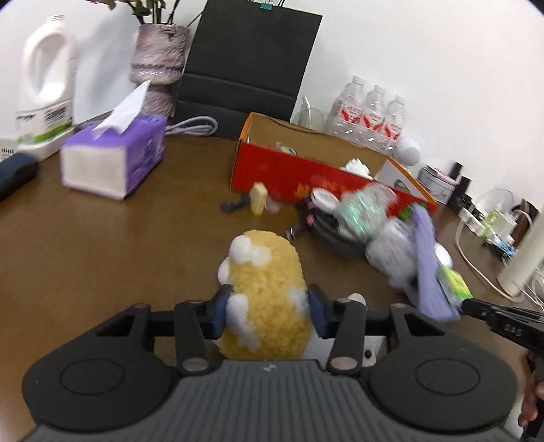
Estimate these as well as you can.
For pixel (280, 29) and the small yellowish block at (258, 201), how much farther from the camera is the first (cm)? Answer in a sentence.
Pixel (280, 29) is farther by 10.7 centimetres.

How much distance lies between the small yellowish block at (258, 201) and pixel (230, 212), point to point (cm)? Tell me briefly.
Looks like 3.6 centimetres.

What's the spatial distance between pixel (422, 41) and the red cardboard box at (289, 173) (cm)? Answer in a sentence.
I'd say 59.7 centimetres.

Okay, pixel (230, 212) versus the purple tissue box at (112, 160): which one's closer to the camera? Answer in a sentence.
The purple tissue box at (112, 160) is the nearer one.

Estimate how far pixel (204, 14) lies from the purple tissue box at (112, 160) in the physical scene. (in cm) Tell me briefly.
Just about 40.1 centimetres.

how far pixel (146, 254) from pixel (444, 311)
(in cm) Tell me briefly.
32.4 centimetres or so.

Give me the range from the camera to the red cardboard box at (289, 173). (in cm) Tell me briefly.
Roughly 32.3 centimetres.

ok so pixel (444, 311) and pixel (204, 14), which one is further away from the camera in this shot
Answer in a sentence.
Pixel (204, 14) lies farther out.

